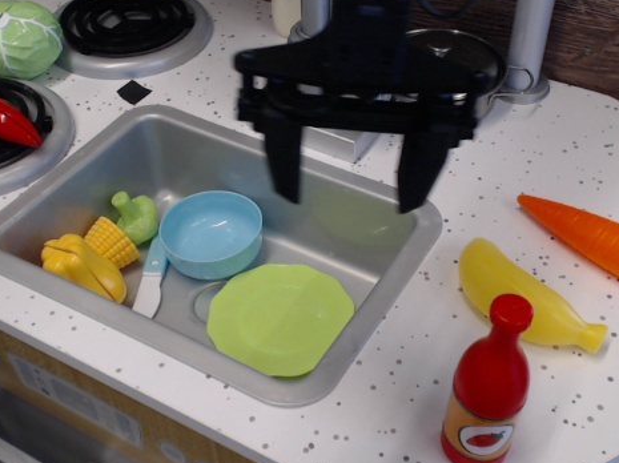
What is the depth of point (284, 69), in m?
0.317
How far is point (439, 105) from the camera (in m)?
0.328
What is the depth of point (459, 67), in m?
0.327
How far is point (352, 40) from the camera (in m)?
0.300
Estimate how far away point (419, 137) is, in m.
0.330
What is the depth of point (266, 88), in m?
0.326
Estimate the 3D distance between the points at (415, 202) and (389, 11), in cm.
9.4
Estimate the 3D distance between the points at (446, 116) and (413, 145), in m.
0.020
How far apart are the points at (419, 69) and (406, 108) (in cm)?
1.8
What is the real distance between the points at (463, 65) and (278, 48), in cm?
7.5
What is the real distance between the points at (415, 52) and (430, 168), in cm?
4.8
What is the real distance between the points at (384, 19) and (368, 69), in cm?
2.2
